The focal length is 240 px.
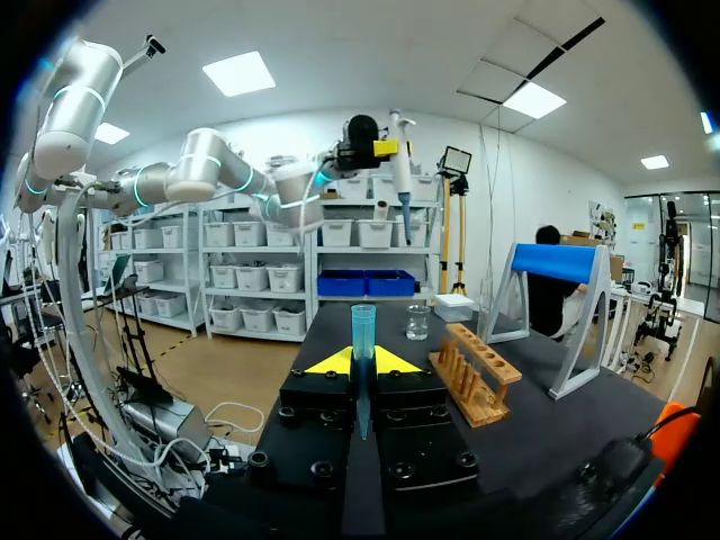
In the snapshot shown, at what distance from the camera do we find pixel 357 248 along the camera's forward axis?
2043mm

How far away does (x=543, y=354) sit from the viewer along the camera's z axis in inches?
16.88

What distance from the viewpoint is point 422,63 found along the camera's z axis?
152.5cm

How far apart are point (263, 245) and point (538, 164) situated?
375.6cm

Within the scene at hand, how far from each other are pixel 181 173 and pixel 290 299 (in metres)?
2.13

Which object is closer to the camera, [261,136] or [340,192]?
[340,192]

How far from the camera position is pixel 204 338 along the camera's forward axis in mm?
2040

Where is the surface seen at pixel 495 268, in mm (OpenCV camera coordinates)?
(1636, 72, 2652)

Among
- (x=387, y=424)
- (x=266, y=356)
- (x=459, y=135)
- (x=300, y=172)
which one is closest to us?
(x=387, y=424)

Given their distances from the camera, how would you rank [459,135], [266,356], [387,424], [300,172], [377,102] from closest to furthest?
[387,424], [300,172], [266,356], [377,102], [459,135]

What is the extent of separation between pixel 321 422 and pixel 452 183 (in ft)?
7.86

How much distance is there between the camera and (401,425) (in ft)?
0.26

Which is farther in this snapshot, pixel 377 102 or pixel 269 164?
pixel 377 102

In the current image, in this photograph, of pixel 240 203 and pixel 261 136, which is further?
pixel 261 136

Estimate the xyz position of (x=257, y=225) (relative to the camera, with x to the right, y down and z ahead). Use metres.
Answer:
(-0.996, -0.343, 2.026)

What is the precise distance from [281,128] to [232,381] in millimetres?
2702

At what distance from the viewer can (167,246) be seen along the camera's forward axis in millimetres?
1933

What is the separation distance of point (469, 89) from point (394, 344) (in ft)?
8.43

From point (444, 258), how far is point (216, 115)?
3149mm

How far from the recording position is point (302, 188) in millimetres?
527

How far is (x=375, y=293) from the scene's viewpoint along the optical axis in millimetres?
2022

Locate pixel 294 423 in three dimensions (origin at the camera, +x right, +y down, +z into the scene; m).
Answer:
(-0.028, 0.063, 0.074)

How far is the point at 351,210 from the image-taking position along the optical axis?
7.974 feet
